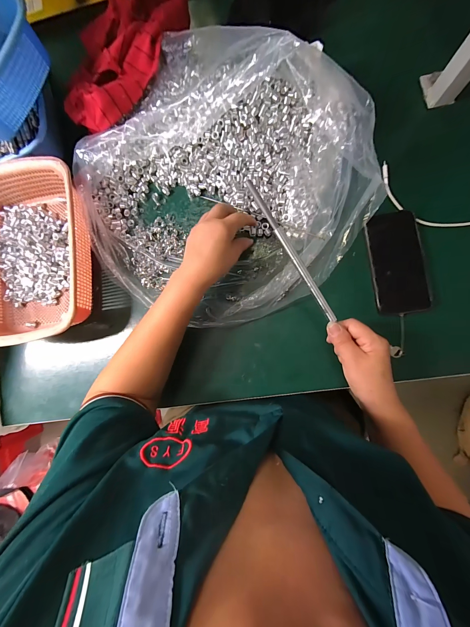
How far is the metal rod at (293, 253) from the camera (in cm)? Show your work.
Edges: (246, 180), (335, 322)
Real size across the line of sight: about 20.8 cm
Apparent size = sqrt((335 - 246)^2 + (322 - 180)^2) = 168 px
Focal length: about 250 px
Depth = focal length * real size / apparent size = 250 * 20.8 / 168 = 31.0 cm
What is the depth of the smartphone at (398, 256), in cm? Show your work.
Edges: (389, 212), (405, 314)
Real size across the line of sight: about 16.0 cm
Apparent size = sqrt((405 - 389)^2 + (314 - 212)^2) = 103 px
Depth = focal length * real size / apparent size = 250 * 16.0 / 103 = 38.8 cm
